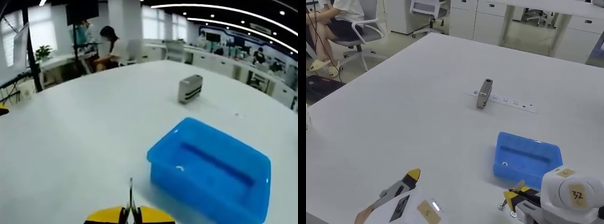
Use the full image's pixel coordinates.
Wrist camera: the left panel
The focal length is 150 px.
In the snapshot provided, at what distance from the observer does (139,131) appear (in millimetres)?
296

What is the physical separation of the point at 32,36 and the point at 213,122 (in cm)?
439.0

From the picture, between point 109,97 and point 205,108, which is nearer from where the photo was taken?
point 205,108

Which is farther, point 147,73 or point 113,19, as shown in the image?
point 113,19

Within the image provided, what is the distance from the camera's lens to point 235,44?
4175mm

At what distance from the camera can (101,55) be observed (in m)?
2.095

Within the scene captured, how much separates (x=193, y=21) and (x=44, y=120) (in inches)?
276.64

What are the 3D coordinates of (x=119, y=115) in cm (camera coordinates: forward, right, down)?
(34.9, -7.1, 0.7)

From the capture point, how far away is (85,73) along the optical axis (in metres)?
2.141

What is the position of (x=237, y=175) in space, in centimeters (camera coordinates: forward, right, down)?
(19.8, 15.4, 9.9)

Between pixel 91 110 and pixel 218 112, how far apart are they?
14.08 inches

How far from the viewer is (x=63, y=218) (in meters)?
0.124

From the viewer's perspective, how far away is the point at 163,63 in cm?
99.5

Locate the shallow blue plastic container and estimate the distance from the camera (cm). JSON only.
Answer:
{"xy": [210, 170], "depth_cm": 21.1}

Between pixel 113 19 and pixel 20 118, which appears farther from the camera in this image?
pixel 113 19

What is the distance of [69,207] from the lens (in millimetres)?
140

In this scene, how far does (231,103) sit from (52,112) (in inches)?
23.24

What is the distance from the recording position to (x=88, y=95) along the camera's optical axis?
0.462 m
